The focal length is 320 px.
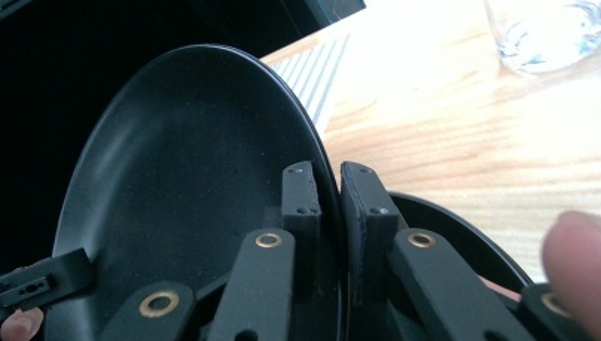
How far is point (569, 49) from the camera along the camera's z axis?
0.217 meters

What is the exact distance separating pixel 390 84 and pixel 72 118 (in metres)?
1.073

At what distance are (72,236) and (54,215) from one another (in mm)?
1004

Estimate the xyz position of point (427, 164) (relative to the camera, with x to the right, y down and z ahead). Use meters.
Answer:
(0.094, -0.004, 0.238)

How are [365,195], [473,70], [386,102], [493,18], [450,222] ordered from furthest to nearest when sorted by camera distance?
[386,102], [473,70], [493,18], [450,222], [365,195]

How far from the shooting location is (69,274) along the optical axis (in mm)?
188

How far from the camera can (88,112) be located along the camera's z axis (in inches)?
41.71

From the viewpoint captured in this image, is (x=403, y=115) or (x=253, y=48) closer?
(x=403, y=115)

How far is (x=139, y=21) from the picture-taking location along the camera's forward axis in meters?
1.223

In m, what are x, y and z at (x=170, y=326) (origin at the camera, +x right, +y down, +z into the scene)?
(-0.021, 0.025, 0.051)

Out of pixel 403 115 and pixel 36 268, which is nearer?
pixel 36 268

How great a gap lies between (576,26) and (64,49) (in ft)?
4.135

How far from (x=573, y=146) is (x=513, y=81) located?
0.253ft

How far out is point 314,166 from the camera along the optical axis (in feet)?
0.348

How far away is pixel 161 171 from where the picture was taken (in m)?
0.190

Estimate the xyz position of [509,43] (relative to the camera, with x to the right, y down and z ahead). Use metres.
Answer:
(0.152, -0.092, 0.233)

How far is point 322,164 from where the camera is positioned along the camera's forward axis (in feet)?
0.334

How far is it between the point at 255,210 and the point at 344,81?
28.2 centimetres

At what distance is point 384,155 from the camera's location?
26.9 cm

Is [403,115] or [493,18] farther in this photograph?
[403,115]

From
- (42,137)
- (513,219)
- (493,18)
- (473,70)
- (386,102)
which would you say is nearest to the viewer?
(513,219)

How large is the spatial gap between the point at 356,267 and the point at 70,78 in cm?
124.7

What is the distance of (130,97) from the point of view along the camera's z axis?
0.652 ft
